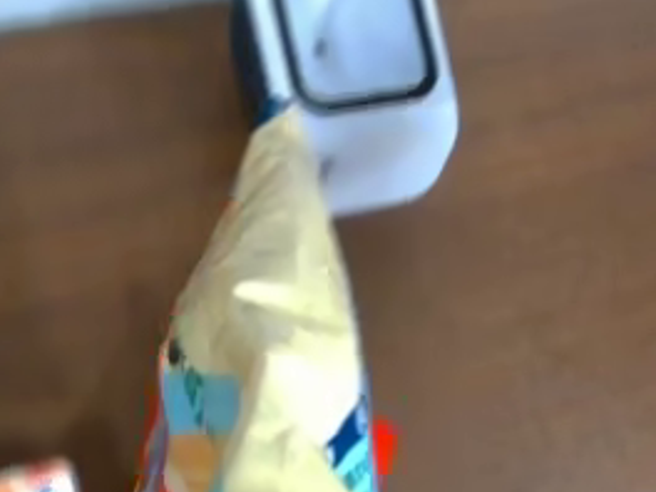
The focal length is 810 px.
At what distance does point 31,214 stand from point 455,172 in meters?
0.222

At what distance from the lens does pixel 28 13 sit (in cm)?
42.9

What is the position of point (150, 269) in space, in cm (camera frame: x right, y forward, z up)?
(-8.5, 38.8, -1.2)

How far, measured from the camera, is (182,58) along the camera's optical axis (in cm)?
44.3

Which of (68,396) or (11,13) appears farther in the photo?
(11,13)

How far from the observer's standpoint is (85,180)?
0.401 m

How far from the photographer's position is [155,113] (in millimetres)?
425

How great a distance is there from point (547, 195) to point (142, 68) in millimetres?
231

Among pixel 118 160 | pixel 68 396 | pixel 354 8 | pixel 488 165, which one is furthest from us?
pixel 488 165

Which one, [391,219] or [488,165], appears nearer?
[391,219]

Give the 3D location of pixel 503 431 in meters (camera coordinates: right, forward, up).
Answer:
(0.086, 0.391, -0.091)

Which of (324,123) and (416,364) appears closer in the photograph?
(324,123)

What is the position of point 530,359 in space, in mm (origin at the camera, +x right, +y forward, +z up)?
(104, 411, -58)

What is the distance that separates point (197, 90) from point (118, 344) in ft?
0.479

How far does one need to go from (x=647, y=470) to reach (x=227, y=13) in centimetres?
33.1

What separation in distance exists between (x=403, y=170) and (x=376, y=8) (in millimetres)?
77

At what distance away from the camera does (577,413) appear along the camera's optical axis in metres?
0.404

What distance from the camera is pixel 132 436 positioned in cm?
35.3

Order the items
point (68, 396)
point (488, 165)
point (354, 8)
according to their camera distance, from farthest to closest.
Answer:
point (488, 165), point (354, 8), point (68, 396)

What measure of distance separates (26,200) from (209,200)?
0.088 m

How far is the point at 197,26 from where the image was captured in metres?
0.454

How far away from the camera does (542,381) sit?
408 mm

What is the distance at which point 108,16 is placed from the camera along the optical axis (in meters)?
0.444
